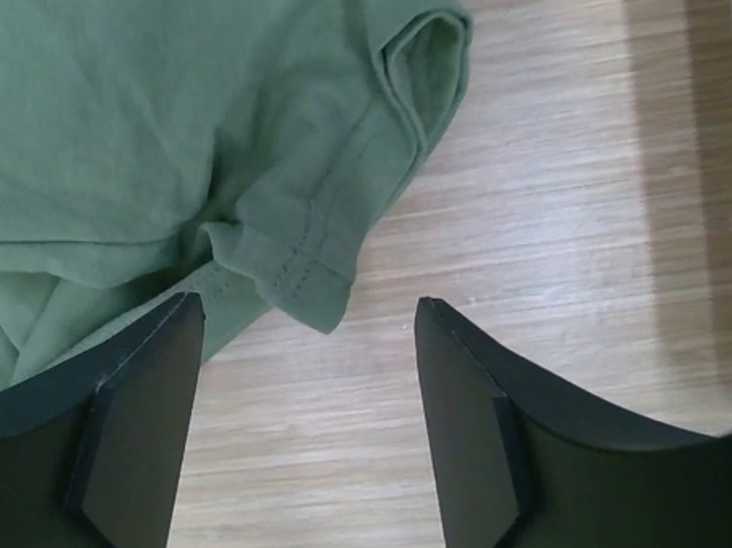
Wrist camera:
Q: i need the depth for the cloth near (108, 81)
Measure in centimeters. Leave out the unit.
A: 18.7
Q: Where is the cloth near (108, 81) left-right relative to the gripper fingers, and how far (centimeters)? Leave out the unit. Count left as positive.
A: 5.9
